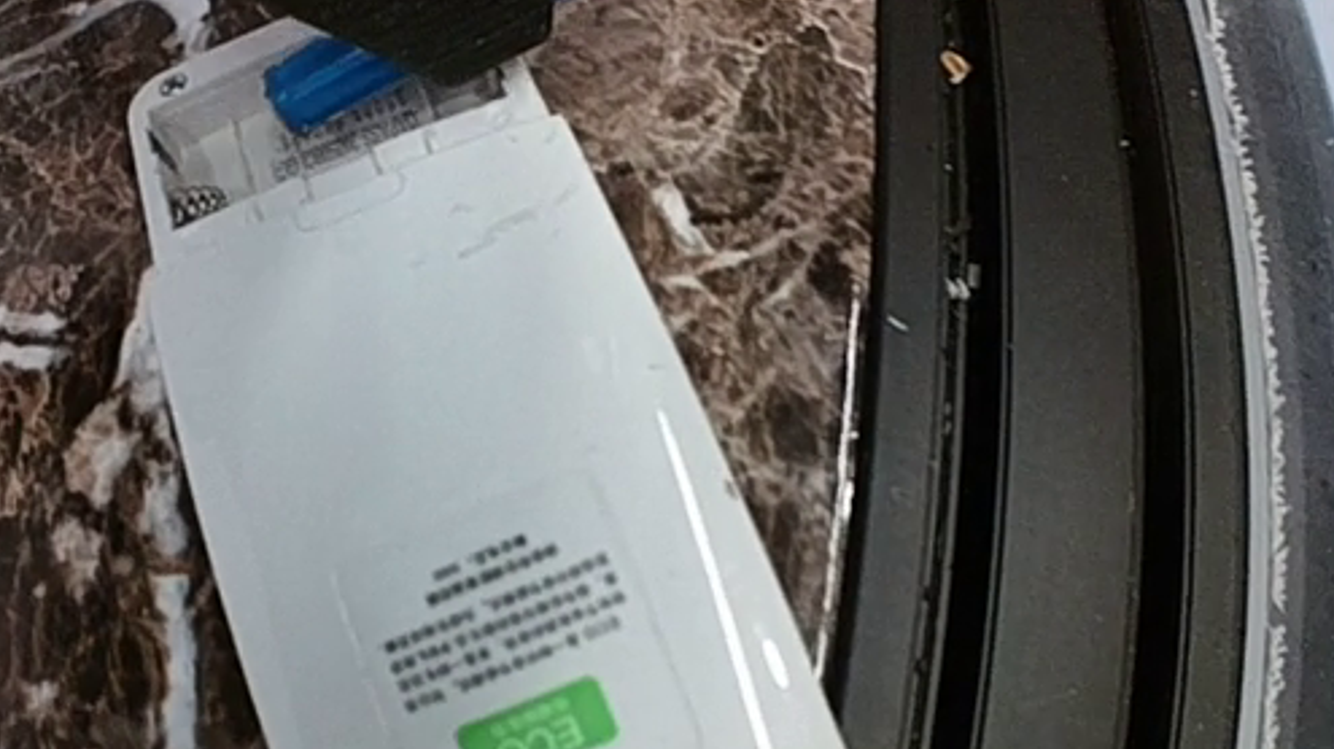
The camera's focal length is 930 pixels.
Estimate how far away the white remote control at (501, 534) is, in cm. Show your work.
Physical span ≈ 5.4 cm
Edge pixels: (233, 634), (720, 453)
Span in the image = √((720 - 233)² + (634 - 453)²) = 520 px
Distance from the camera = focal length × physical span / span in the image = 930 × 5.4 / 520 = 9.7 cm
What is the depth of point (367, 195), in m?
0.101
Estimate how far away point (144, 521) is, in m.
0.112
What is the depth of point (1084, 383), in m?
0.109
